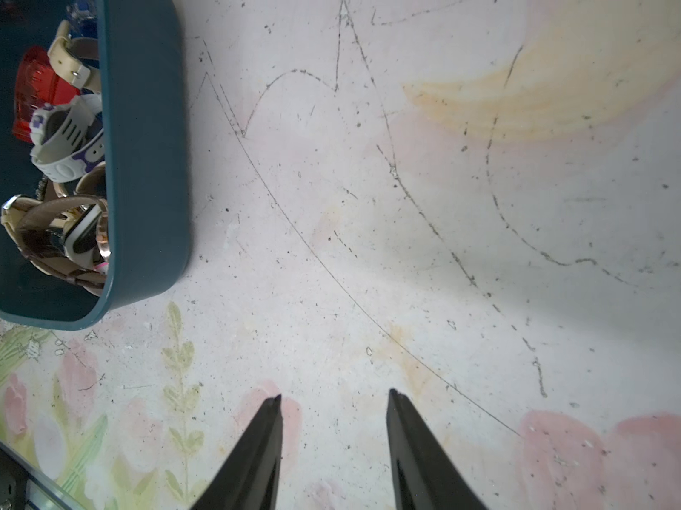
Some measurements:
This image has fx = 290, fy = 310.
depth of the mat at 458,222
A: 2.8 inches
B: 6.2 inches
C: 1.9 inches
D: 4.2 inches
B
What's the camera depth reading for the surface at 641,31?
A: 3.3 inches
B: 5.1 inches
B
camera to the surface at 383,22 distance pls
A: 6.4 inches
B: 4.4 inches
A
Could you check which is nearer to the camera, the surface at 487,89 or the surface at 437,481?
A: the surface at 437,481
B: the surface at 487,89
A
